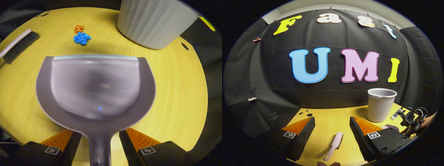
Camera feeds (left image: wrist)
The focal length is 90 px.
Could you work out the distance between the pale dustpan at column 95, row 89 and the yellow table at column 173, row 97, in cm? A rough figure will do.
18 centimetres
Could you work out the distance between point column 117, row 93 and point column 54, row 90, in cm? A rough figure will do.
11 centimetres
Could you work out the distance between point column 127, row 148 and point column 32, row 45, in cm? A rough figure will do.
35 centimetres
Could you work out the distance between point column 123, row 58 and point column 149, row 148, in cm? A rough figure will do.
16 centimetres
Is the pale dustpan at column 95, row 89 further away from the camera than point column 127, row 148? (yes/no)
yes
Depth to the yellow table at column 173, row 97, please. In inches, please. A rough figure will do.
7 inches
